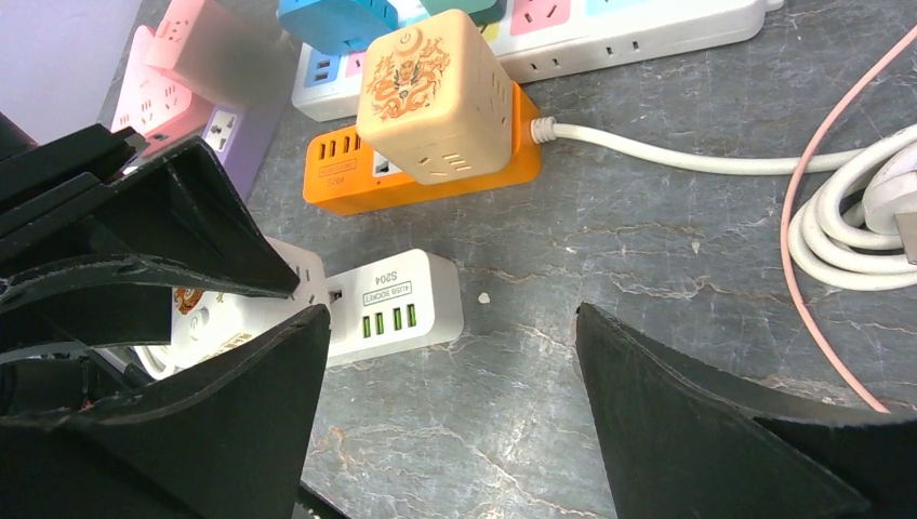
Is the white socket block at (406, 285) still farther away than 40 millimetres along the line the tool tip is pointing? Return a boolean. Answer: True
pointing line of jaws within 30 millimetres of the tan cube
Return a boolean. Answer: True
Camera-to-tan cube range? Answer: 193 millimetres.
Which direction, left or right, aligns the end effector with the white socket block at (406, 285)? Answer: Left.
